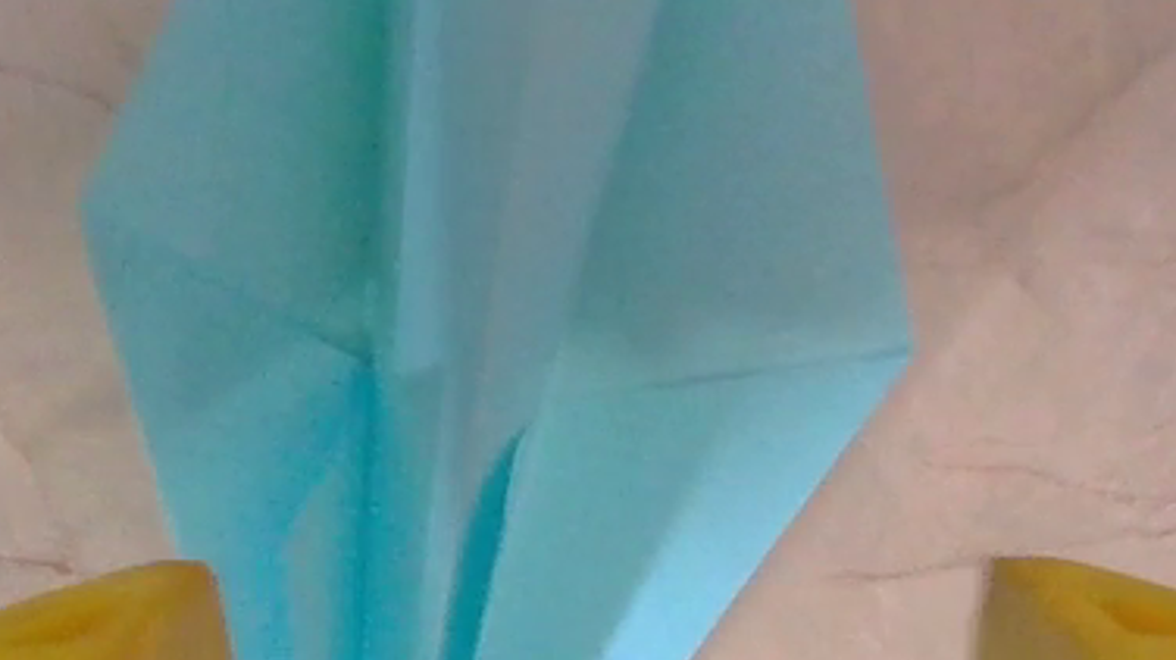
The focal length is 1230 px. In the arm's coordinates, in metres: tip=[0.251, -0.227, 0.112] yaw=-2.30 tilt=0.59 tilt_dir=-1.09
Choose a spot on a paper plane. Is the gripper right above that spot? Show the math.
Paper plane: at (511, 223)
Going straight down, the gripper lands at: (456, 459)
Error right in the image ≈ 0.008 m
Error up in the image ≈ 0.034 m
Image right, in the arm's axes = (cos(yaw), sin(yaw)) = (cos(-2.30), sin(-2.30)) = (-0.666, -0.746)
Image up, in the arm's axes = (-sin(yaw), cos(yaw)) = (0.746, -0.666)
Move = error right × image right + error up × image up = 0.008 × (-0.666, -0.746) + 0.034 × (0.746, -0.666) = (0.020, -0.029) m
Goal = tip + move = (0.251, -0.227) + (0.020, -0.029) = (0.271, -0.256) m
Distance to move = √(0.020² + (-0.029)²) = 0.035 m
Lined up (within 0.02 m)? 0.035 ≥ 0.02, so no
